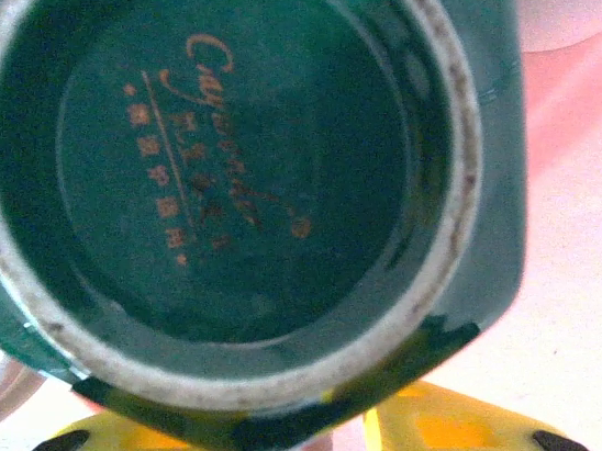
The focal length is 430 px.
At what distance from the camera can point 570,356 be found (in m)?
0.148

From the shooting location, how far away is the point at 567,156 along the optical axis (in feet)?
0.466

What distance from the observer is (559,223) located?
14.4cm

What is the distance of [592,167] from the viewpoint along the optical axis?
14.2 cm

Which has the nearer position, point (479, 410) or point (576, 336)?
point (479, 410)

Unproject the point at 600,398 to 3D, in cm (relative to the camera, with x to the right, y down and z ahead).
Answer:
(10.5, 6.1, 14.9)

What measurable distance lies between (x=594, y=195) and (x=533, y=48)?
0.053 meters

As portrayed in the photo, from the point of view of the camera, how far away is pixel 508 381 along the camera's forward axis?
0.494 feet

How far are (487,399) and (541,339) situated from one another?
0.094ft

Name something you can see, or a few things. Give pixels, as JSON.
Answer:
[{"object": "dark green mug", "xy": [233, 175]}]

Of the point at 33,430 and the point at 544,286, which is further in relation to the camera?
the point at 33,430

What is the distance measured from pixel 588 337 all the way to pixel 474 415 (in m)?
0.107

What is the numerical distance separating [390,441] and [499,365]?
10.3 centimetres

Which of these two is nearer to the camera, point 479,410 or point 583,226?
point 479,410

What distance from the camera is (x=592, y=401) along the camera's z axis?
0.490ft

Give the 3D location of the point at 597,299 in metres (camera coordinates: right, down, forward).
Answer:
(0.102, 0.025, 0.146)

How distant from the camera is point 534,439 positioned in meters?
0.061

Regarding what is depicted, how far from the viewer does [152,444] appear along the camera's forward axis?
0.063 meters
